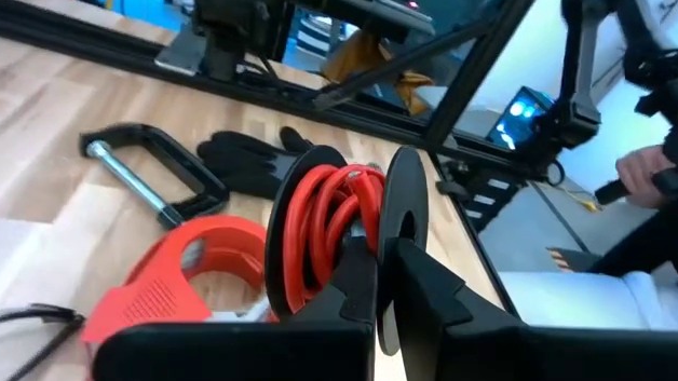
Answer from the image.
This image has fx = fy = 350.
distant one of the spot at (172, 195), the spot at (252, 108)	the spot at (252, 108)
the spot at (71, 335) distance to camera	23 cm
closer: the spot at (132, 50) or the spot at (634, 275)	the spot at (132, 50)
which farther the spot at (417, 338) vs the spot at (218, 301)	the spot at (218, 301)
